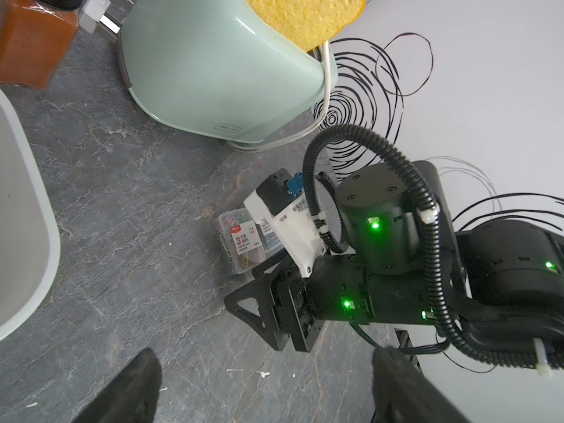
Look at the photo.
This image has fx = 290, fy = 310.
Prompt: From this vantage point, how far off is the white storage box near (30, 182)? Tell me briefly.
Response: The depth is 0.176m.

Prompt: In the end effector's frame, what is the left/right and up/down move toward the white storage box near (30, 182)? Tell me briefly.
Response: It needs 0.141m left and 0.014m up.

